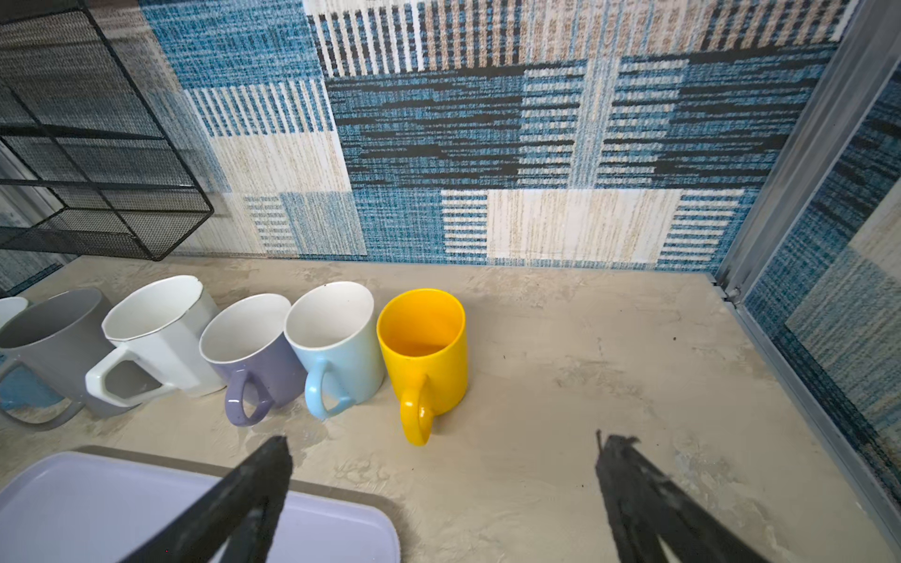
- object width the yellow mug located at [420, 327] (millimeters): 71
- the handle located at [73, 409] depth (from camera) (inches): 13
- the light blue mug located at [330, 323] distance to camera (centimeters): 34
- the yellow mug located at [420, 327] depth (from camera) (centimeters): 34
